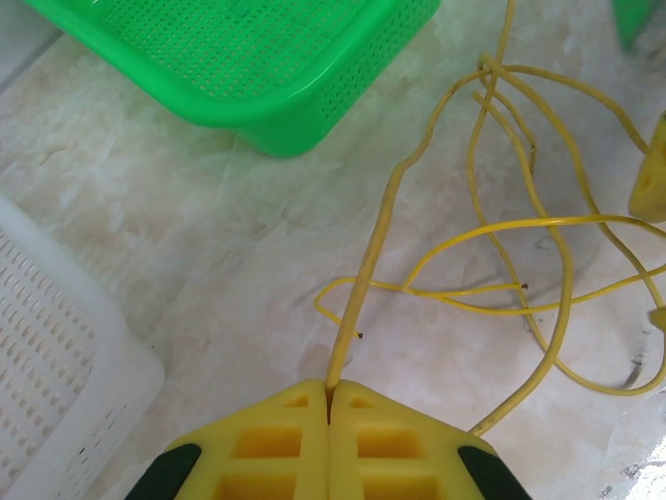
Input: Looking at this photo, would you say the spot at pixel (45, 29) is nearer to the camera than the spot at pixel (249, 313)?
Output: No.
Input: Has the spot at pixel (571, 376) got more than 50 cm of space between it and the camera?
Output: No.
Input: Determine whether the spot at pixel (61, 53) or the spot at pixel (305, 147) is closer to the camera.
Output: The spot at pixel (305, 147).
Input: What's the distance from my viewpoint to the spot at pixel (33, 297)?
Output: Roughly 30.4 cm.
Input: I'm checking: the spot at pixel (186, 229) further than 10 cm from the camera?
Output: Yes.
